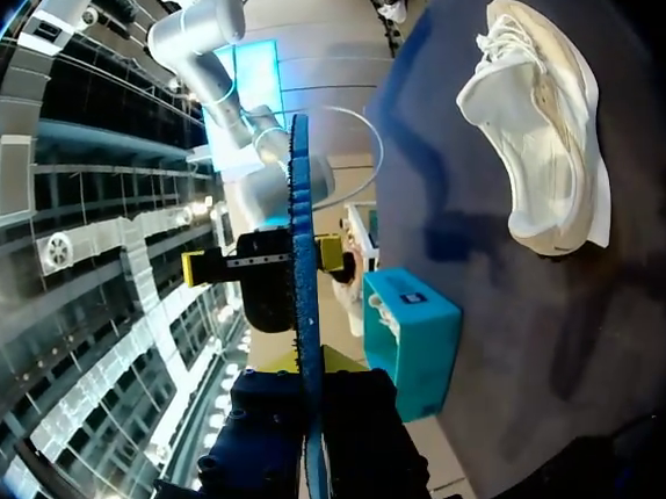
Estimate how far from the lens the spot at pixel column 482, row 338 is.
A. 5.7 inches
B. 14.2 inches
C. 9.0 inches
B
Depth-wise, which is further back, the spot at pixel column 128, row 366 or the spot at pixel column 398, row 153?
A. the spot at pixel column 398, row 153
B. the spot at pixel column 128, row 366
B
Out of the spot at pixel column 309, row 269 and the spot at pixel column 426, row 122, which is closer in?
A. the spot at pixel column 309, row 269
B. the spot at pixel column 426, row 122
A
Estimate how far from the lens the spot at pixel column 150, row 359 is.
A. 165.0 inches
B. 263.7 inches
A
How far does the spot at pixel column 404, row 136 lie from the point of view of this shot?
A. 103.4 inches
B. 50.2 inches
C. 24.4 inches
D. 11.9 inches
C
What is the distance between the spot at pixel column 398, row 153 and the spot at pixel column 150, row 359, measured point to point?
A. 179.2 inches
B. 127.6 inches
C. 251.7 inches
D. 90.9 inches
C
